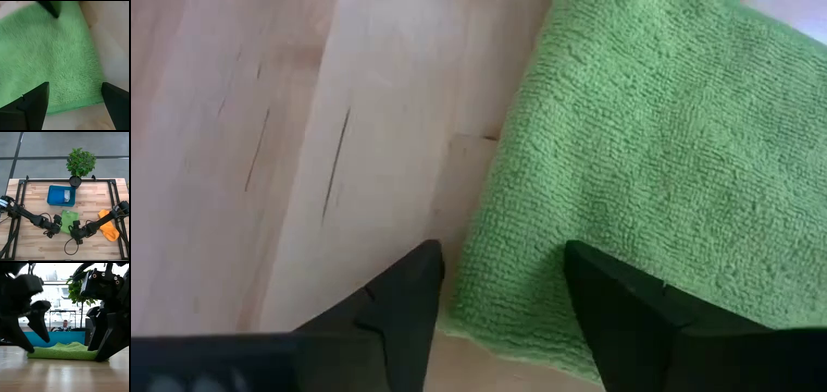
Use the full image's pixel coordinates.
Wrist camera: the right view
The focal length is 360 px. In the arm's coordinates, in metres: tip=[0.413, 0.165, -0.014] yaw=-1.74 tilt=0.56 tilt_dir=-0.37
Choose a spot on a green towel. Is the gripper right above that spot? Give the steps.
Green towel: pixel (653, 163)
Going straight down, the gripper lands at: (511, 256)
Error right in the image ~ 0.046 m
Error up in the image ~ 0.030 m
Image right, in the arm's axes = (cos(yaw), sin(yaw)) = (cos(-1.74), sin(-1.74)) = (-0.168, -0.986)
Image up, in the arm's axes = (-sin(yaw), cos(yaw)) = (0.986, -0.168)
Move = error right * image right + error up * image up = 0.046 * (-0.168, -0.986) + 0.030 * (0.986, -0.168) = (0.022, -0.050) m
Goal = tip + move = (0.413, 0.165) + (0.022, -0.050) = (0.435, 0.115) m
Distance to move = sqrt(0.022**2 + (-0.050)**2) = 0.055 m
Lined up (within 0.02 m)? 0.055 >= 0.02, so no
